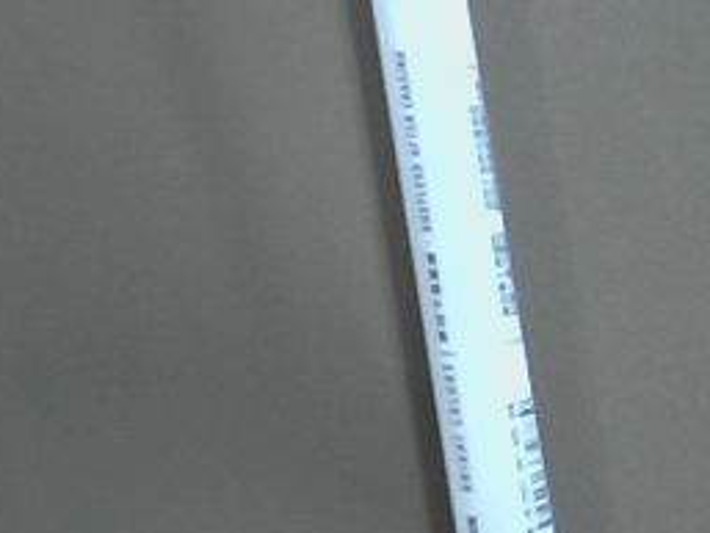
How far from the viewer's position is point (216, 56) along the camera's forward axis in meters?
0.209

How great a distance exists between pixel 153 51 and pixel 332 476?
7.4 centimetres

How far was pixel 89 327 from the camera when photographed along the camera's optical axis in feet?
0.678

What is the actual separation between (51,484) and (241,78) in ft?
0.231

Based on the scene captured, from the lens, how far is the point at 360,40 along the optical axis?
0.211 metres

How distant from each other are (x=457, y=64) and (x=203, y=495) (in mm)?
79

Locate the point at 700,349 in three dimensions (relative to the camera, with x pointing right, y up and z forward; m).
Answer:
(0.058, -0.014, 0.216)

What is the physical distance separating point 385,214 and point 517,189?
0.075 feet

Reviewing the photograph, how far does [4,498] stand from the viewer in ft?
0.673

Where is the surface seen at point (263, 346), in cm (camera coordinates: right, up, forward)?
(-1.5, -1.3, 20.9)

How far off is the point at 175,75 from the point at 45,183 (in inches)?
1.06

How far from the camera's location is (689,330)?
0.216 metres

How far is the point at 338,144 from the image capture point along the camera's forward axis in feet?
0.689

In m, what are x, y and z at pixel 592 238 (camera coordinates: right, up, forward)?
(0.040, 0.005, 0.214)

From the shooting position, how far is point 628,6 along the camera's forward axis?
216 mm

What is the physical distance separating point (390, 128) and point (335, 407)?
4.6cm

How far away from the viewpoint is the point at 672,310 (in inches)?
8.48

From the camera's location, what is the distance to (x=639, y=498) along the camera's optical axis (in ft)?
0.702
